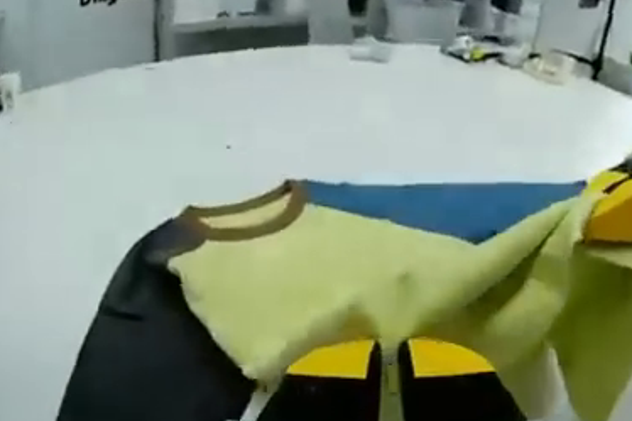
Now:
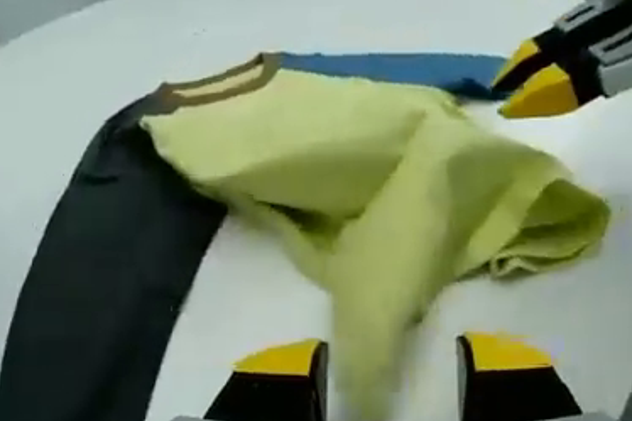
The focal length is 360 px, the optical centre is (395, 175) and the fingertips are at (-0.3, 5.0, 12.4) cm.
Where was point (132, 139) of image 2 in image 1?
[159, 273]
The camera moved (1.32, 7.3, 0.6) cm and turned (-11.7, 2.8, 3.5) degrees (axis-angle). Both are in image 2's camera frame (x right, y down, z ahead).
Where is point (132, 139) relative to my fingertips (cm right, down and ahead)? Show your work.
In image 1: (159, 273)
Lens distortion: too large to triangulate
Depth by eye ≈ 23.9 cm
Right of the camera ≈ -21.8 cm
Down from the camera ≈ -3.0 cm
From the fingertips = (right, down, depth) - fingertips = (-21.8, -3.0, 23.9) - (-0.3, 5.0, 12.4) = (-21.5, -8.0, 11.5) cm
Would the fingertips close on that exact spot? no
